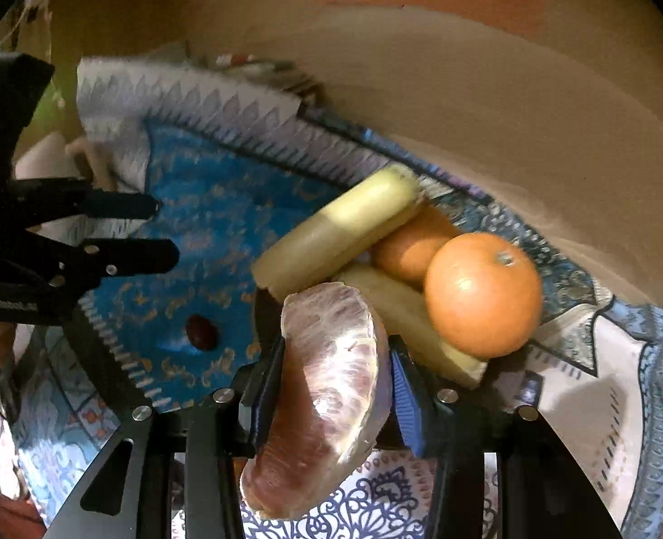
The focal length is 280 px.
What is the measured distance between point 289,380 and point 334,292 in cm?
4.4

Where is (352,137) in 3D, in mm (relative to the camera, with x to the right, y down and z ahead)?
(19, -122, 238)

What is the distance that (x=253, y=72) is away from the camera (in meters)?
0.224

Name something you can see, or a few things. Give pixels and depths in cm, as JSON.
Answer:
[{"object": "wooden wall", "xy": [522, 111], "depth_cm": 16.3}]

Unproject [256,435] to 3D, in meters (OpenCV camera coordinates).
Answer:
(-0.020, 0.044, 0.063)

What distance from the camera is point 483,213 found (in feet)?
0.779

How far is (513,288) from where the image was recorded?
10.0 cm

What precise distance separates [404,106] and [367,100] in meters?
0.040

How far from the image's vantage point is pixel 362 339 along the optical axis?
0.326 ft

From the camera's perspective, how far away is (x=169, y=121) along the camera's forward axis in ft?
0.630

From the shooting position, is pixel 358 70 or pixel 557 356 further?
pixel 358 70

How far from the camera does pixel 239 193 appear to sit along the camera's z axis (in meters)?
0.253

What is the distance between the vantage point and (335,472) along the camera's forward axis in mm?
73

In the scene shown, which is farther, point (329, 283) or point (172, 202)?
point (172, 202)

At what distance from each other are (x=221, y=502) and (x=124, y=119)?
0.958 feet

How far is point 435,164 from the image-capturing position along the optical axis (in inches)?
9.45

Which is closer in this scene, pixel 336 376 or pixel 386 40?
pixel 336 376

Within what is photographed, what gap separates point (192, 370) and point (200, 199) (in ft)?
0.579
